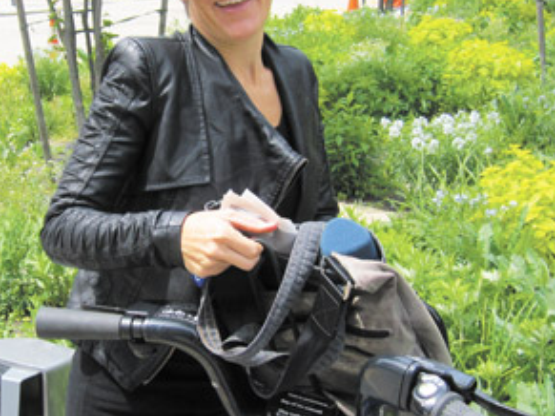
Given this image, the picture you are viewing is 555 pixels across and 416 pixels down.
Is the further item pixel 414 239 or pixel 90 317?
pixel 414 239

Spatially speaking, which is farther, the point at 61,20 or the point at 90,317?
the point at 61,20

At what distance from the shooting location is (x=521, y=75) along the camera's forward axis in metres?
8.01

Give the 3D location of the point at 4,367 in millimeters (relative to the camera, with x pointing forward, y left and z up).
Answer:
(1987, 602, -353)

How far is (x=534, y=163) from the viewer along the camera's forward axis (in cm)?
471

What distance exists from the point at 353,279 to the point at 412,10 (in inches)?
487

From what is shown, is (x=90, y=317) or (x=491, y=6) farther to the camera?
(x=491, y=6)

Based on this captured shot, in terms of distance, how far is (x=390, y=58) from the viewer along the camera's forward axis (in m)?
7.62

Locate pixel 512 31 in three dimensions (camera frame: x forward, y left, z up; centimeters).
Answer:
(1159, -284, 215)

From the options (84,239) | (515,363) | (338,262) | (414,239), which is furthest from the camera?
(414,239)

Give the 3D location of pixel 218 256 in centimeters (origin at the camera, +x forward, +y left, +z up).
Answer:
(131, 8, -7)

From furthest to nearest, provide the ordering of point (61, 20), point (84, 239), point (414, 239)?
point (61, 20), point (414, 239), point (84, 239)

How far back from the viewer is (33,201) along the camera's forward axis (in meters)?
5.08

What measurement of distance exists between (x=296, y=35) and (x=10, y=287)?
19.4ft

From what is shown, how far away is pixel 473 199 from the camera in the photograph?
4.45 metres

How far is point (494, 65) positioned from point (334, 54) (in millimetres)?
1335

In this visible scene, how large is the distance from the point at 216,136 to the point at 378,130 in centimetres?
468

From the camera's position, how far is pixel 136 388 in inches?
64.4

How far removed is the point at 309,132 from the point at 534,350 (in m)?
1.67

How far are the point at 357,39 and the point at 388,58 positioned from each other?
8.12 ft

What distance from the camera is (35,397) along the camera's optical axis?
1.96 m

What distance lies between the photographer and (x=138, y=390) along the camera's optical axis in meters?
1.66

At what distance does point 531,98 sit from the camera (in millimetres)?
6593
